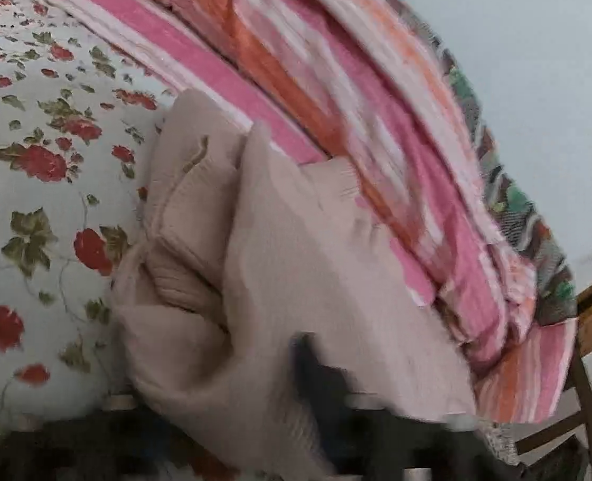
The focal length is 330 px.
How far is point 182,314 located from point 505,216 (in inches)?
26.95

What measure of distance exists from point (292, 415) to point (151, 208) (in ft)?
0.33

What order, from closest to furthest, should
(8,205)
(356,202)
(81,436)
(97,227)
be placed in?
(81,436) < (8,205) < (97,227) < (356,202)

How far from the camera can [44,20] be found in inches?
5.51

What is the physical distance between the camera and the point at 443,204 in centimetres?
39.6

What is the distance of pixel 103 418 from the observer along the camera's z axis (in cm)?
6.3

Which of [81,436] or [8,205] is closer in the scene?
[81,436]

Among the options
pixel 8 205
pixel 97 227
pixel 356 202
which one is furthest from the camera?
pixel 356 202

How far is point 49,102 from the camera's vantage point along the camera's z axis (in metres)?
0.12

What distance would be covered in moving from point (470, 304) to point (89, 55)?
1.957 feet

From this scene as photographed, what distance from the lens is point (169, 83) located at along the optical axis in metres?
0.23

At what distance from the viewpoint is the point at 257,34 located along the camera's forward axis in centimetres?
27.6

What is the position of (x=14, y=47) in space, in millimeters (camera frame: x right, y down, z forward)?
(-155, -119, 109)

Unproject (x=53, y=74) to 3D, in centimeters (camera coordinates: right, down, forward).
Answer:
(-13.2, -9.9, 12.8)

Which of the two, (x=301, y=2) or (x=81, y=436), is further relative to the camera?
(x=301, y=2)

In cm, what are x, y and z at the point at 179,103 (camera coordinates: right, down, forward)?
(-6.6, -8.2, 17.2)

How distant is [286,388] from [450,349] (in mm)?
533

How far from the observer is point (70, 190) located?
10.7 cm

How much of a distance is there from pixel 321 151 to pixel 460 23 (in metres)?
0.45

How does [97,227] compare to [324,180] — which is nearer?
[97,227]

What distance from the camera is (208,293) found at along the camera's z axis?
117 millimetres

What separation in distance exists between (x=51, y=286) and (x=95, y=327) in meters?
0.02

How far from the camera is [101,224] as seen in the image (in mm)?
113
